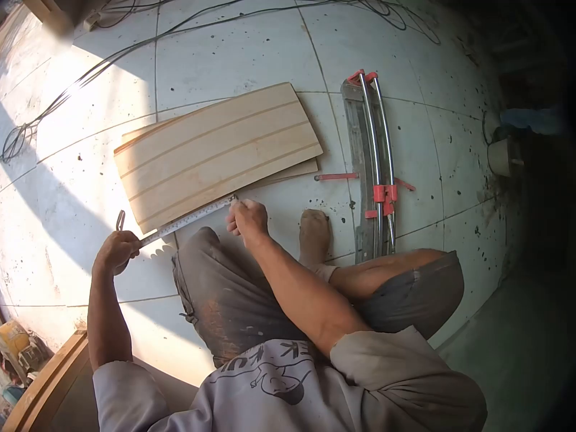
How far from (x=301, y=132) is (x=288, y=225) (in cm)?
24.8

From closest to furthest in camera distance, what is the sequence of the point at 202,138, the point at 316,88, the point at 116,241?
1. the point at 116,241
2. the point at 202,138
3. the point at 316,88

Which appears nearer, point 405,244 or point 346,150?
point 346,150

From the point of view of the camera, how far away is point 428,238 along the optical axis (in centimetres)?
77.5

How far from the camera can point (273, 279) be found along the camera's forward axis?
0.375 m

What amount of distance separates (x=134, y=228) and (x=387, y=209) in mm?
707

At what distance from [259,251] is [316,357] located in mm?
209

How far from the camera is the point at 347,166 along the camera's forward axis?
64.1cm

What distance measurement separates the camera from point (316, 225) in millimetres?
581

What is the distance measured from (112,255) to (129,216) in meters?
0.205

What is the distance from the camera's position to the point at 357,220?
65.9cm

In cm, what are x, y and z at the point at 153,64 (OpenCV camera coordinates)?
(-38.2, -45.6, 44.8)

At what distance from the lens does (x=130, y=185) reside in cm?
43.0

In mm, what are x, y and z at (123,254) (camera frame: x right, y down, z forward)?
(-327, 77, 348)

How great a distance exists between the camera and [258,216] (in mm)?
426

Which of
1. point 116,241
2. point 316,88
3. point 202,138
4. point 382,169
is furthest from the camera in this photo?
point 382,169

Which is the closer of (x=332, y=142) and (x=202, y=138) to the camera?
(x=202, y=138)

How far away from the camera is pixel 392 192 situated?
0.597m

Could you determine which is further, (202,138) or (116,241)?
(202,138)

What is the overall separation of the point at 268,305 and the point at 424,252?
309 millimetres

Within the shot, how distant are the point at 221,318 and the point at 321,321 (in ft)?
0.665

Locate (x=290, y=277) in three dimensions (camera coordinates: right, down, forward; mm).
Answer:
(5, 100, 350)

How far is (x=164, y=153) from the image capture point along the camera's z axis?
447mm
